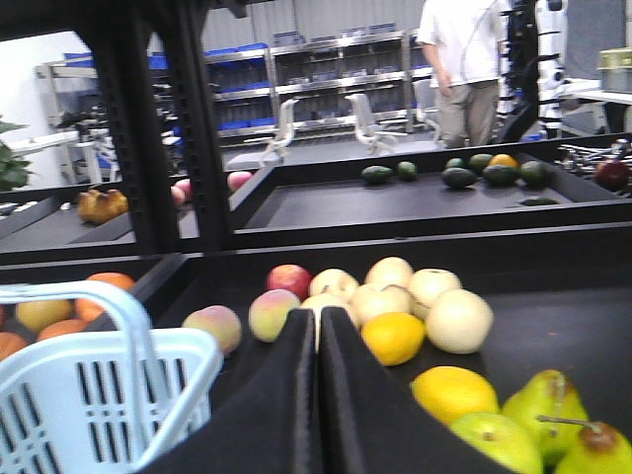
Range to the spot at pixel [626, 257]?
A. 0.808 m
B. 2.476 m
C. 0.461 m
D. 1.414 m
A
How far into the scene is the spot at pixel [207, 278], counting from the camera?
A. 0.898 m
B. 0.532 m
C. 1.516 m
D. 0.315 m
A
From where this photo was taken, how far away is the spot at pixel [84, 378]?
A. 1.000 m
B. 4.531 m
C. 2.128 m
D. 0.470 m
D
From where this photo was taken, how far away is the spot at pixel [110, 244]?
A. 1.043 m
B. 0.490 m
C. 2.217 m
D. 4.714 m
A
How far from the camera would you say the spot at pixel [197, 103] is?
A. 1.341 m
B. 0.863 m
B
